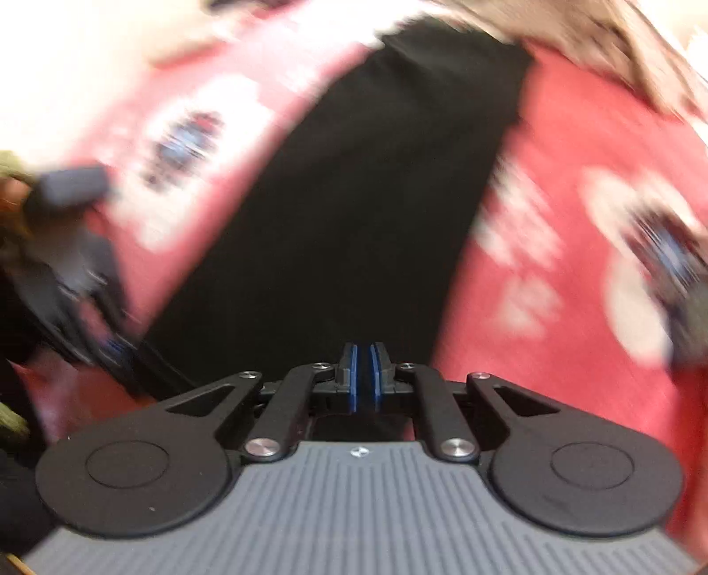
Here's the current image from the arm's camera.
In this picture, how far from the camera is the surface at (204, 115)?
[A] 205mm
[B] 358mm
[B]
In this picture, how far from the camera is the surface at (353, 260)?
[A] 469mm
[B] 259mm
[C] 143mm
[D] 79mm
[B]
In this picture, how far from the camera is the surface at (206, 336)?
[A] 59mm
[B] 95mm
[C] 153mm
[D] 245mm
[D]
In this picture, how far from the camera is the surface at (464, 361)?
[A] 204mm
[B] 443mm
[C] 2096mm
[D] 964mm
[A]
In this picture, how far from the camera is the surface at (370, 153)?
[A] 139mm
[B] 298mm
[B]
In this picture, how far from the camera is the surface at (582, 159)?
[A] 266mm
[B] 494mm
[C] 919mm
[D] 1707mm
[A]
